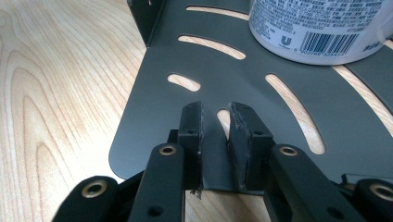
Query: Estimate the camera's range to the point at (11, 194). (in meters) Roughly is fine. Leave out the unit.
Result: 0.11
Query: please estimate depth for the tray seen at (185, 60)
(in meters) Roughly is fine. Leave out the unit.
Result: 0.14
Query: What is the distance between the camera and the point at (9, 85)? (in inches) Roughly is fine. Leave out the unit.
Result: 6
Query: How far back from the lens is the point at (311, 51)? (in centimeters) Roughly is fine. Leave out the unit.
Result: 12
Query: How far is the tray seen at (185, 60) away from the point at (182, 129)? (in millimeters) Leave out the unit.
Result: 82
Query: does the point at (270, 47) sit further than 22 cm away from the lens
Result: nope
